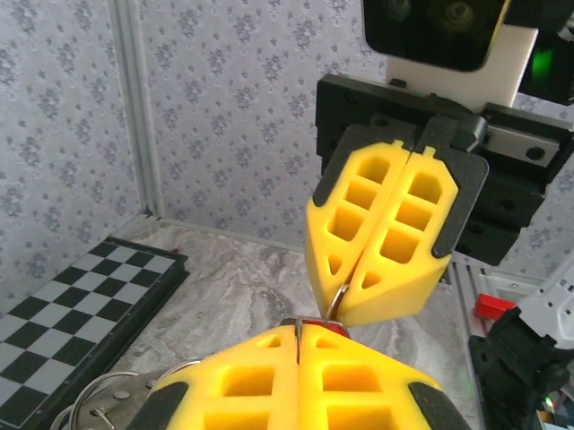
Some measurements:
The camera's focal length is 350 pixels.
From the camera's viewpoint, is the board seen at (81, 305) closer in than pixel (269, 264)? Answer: yep
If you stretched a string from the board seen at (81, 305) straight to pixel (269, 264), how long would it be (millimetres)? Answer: about 339 millimeters
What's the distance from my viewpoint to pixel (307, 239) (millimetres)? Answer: about 128 millimeters
